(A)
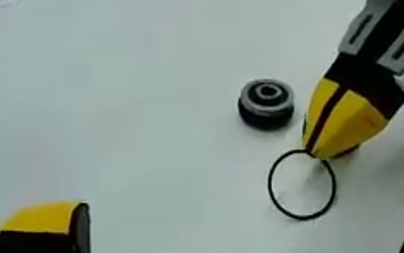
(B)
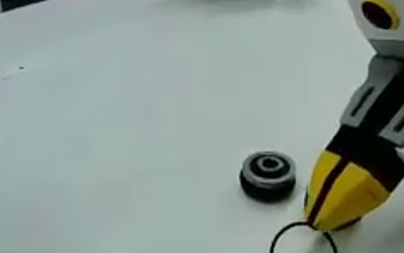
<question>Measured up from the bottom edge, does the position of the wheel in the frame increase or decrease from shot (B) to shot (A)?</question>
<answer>increase</answer>
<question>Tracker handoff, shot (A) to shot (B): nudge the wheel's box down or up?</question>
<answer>down</answer>
